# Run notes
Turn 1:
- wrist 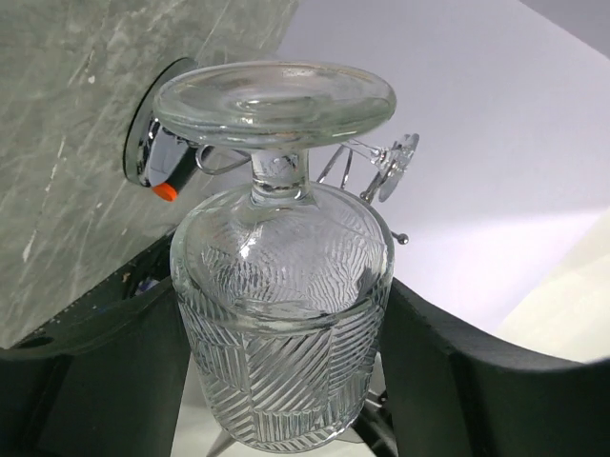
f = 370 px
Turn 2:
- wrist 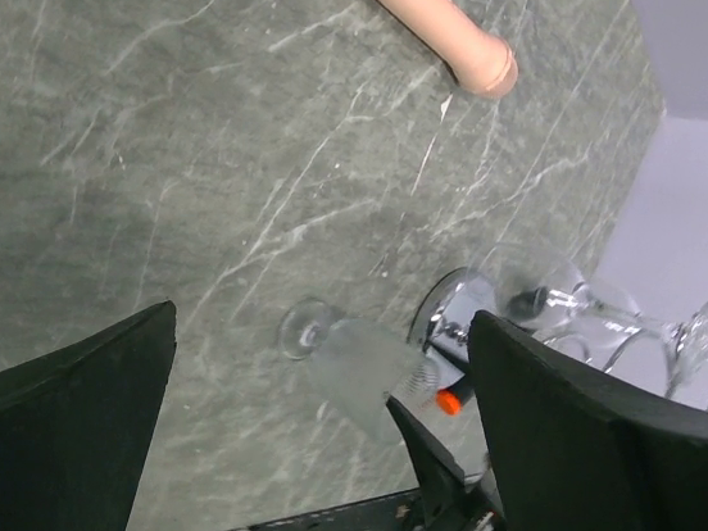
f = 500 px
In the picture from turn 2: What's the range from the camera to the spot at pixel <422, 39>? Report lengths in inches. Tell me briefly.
Depth: 15.1 in.
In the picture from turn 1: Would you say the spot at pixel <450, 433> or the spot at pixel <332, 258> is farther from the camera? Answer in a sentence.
The spot at pixel <332, 258>, it's more distant.
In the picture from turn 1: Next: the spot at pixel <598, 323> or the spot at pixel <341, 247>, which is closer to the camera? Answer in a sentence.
The spot at pixel <341, 247> is nearer the lens.
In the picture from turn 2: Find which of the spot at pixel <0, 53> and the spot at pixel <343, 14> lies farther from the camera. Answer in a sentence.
My answer is the spot at pixel <343, 14>.
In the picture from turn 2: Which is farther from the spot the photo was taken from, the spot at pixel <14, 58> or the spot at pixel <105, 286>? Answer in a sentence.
The spot at pixel <105, 286> lies farther out.
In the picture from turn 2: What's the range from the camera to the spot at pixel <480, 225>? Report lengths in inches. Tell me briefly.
Approximately 22.3 in.
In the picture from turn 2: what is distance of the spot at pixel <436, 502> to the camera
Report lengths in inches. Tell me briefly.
11.1 in or so.
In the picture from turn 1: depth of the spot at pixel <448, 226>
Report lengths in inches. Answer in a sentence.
Its depth is about 37.2 in.
